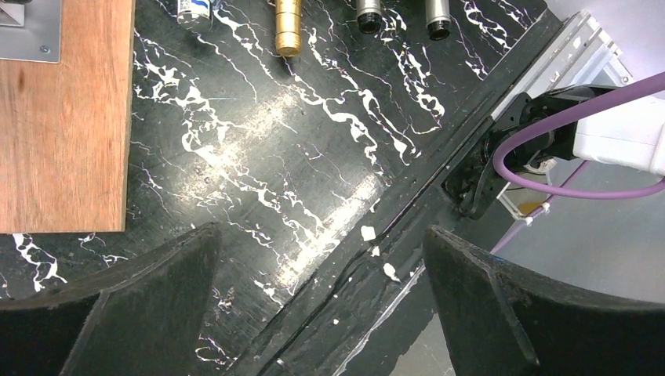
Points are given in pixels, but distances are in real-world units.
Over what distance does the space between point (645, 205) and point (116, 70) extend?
2.522 feet

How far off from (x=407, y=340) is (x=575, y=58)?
505mm

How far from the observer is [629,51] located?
534 millimetres

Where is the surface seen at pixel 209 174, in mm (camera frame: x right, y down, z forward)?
(-131, -19, 381)

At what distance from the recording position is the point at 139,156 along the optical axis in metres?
0.365

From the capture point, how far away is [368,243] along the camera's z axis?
42.5cm

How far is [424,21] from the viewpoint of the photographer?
46.5 centimetres

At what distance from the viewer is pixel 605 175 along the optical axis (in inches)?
20.50

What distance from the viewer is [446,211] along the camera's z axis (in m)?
0.453

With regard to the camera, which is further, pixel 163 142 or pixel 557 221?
pixel 557 221

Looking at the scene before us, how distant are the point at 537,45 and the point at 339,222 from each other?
0.423 m

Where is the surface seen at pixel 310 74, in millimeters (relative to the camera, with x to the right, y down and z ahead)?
(-19, -145, 420)

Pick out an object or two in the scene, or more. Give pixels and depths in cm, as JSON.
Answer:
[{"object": "black marbled table", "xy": [274, 157], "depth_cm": 40.1}]

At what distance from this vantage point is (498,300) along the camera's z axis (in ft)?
0.282

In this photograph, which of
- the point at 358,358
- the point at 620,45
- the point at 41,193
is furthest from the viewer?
the point at 620,45

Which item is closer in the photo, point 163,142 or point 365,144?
point 163,142

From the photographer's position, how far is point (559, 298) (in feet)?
0.223

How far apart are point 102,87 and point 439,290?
1.251ft
